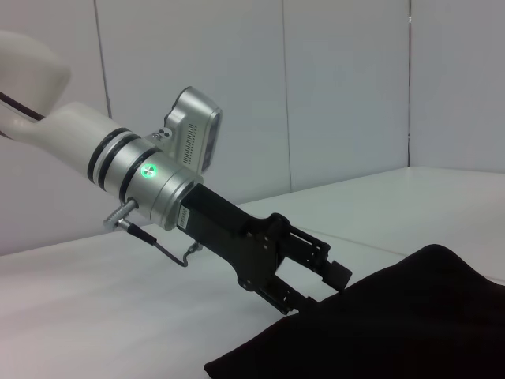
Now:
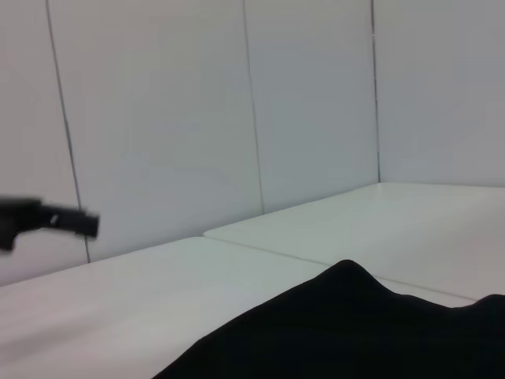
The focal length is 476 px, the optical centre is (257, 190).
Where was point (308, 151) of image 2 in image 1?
[339, 131]
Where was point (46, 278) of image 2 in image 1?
[84, 241]
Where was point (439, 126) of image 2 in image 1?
[473, 112]
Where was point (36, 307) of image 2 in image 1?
[76, 266]
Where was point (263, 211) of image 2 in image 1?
[291, 189]
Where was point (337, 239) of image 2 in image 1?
[364, 218]
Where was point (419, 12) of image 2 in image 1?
out of view
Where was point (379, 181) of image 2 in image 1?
[408, 164]
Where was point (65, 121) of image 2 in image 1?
[106, 91]
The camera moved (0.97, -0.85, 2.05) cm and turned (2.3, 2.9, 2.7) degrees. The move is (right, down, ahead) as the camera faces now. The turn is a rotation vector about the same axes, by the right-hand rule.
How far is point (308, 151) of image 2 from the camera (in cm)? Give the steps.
In image 1: (339, 131)
Lens distortion: small
Without the rotation = (339, 131) rotated by (-2.3, -2.9, -2.7) degrees = (312, 147)
Shift in x = 312 − 308 = 4 px, too small to triangulate
Depth by eye ≈ 110.8 cm
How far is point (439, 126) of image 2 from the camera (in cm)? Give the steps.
In image 1: (473, 112)
Lens distortion: small
Without the rotation = (473, 112) rotated by (-2.3, -2.9, -2.7) degrees = (440, 124)
Shift in y = 124 − 126 = -2 px, too small to triangulate
Depth by eye ≈ 111.6 cm
